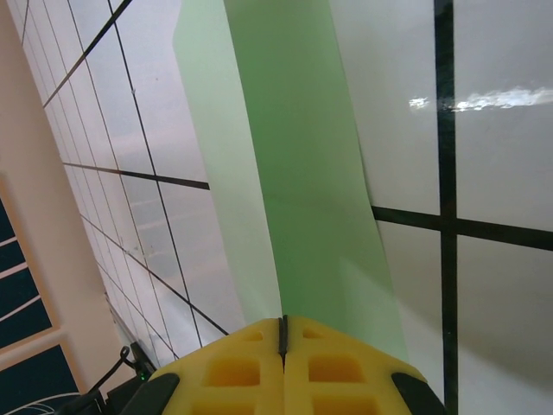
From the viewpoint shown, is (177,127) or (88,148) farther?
(88,148)

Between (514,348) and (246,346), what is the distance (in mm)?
60

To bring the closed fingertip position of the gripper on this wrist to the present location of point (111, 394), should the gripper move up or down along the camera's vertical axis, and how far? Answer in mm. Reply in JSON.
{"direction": "down", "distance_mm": 228}

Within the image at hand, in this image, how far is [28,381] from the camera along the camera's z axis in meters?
0.685

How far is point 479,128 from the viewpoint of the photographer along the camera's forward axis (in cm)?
6.8

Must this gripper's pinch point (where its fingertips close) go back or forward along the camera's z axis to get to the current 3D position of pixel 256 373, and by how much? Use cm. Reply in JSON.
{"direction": "back", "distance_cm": 2.4}

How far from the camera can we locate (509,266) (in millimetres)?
72

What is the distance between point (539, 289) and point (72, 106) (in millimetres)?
457

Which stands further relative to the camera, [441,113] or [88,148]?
[88,148]

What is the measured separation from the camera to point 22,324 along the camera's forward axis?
66.7cm

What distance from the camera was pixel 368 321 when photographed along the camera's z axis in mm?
111

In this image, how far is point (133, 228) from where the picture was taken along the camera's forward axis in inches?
13.22

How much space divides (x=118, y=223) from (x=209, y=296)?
21.6cm

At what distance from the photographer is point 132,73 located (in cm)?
20.9

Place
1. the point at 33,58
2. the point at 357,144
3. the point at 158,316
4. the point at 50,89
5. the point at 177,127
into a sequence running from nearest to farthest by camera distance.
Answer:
the point at 357,144 < the point at 177,127 < the point at 158,316 < the point at 50,89 < the point at 33,58

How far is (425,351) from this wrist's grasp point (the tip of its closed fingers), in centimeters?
4.1

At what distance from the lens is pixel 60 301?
0.703 m

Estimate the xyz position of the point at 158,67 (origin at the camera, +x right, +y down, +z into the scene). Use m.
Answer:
(-0.061, -0.075, 0.177)

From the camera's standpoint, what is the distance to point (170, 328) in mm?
345

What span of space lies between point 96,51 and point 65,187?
0.503m

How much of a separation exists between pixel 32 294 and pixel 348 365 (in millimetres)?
790

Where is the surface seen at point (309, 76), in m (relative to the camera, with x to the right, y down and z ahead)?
(0.010, -0.039, 0.098)

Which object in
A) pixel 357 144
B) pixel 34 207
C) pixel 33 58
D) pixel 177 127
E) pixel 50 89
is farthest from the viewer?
pixel 34 207

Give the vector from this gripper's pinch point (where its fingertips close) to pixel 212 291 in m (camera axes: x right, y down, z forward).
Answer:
(-0.042, 0.017, 0.123)

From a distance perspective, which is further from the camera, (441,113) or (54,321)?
(54,321)

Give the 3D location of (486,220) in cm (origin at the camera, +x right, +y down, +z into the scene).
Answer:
(4.5, 0.2, 7.3)
